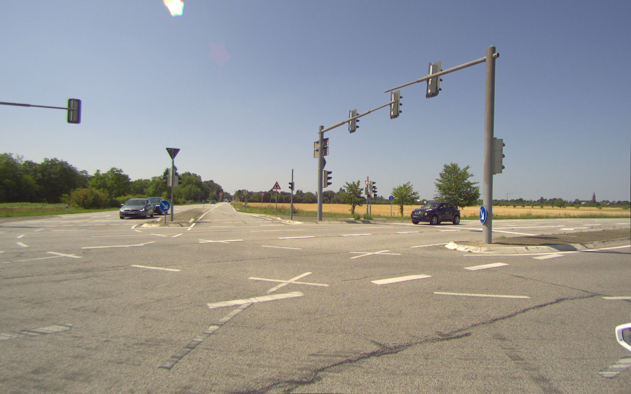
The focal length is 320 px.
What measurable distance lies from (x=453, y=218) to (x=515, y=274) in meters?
17.7

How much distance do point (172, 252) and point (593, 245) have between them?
13794 mm

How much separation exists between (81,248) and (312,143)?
17.5 meters

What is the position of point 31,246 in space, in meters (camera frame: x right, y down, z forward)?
(-7.65, 1.20, 8.65)

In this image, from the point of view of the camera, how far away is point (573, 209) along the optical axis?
1876 inches

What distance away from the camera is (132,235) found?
11310 millimetres

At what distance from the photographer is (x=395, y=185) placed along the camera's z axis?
48.6 meters

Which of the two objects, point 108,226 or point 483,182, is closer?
point 483,182

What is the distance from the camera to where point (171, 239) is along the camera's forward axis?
34.9 feet

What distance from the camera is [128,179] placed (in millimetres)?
63621

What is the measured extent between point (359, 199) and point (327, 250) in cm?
4244

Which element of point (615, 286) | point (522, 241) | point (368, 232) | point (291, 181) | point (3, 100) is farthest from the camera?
point (291, 181)

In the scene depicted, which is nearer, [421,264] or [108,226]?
[421,264]

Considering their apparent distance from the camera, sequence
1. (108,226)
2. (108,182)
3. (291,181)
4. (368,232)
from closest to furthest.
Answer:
(368,232) < (108,226) < (291,181) < (108,182)

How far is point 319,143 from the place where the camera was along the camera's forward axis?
22610 millimetres

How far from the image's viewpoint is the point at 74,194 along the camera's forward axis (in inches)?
1970

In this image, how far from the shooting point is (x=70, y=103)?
60.6ft

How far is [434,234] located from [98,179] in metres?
68.2

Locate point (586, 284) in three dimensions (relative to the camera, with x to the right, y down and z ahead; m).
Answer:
(4.98, 1.51, 6.01)

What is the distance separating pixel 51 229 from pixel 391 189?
40.6 metres

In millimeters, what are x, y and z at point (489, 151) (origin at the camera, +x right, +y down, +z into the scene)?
(5693, -1514, 10749)

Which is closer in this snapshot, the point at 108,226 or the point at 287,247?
the point at 287,247

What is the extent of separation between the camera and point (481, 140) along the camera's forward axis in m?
10.8
